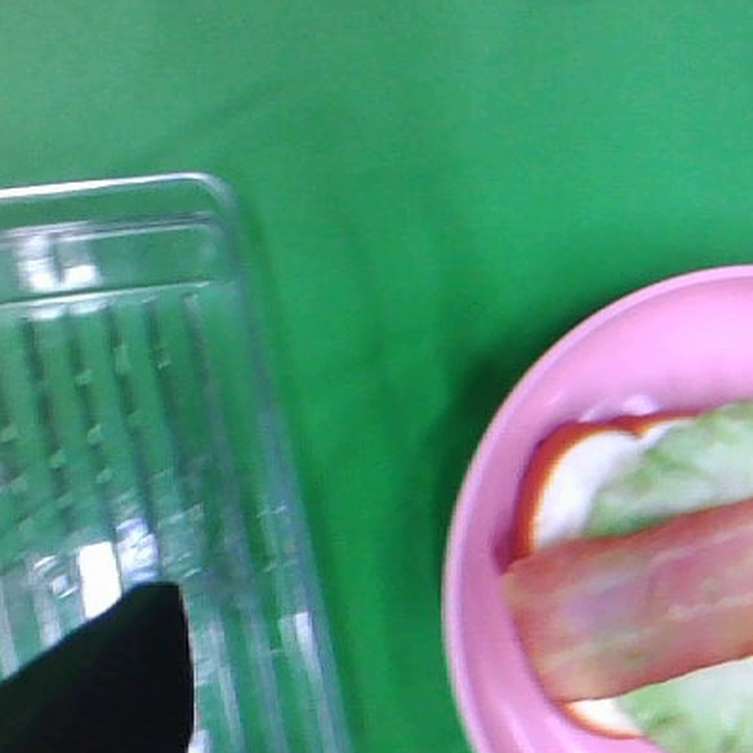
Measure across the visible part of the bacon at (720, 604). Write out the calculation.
Physical span ≈ 4.3 cm
Opposite edges: (692, 512), (736, 656)
Span in the image = √((736 − 692)² + (656 − 512)²) = 151 px
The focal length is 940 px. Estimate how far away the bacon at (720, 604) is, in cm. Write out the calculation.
Depth = focal length × physical span / span in the image = 940 × 4.3 / 151 = 26.8 cm
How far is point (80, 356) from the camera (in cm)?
27.0
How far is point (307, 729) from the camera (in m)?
0.28
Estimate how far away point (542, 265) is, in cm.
30.4
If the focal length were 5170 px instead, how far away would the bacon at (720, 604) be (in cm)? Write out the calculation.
Depth = focal length × physical span / span in the image = 5170 × 4.3 / 151 = 147.2 cm
